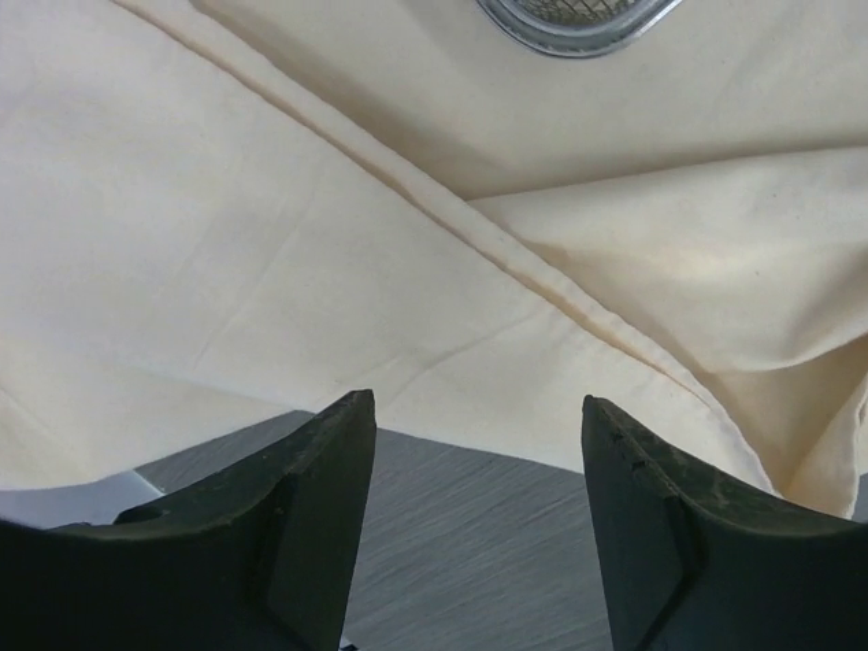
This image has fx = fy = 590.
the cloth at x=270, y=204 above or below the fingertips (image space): Above.
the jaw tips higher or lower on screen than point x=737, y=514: Higher.
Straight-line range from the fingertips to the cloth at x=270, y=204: 160 millimetres.
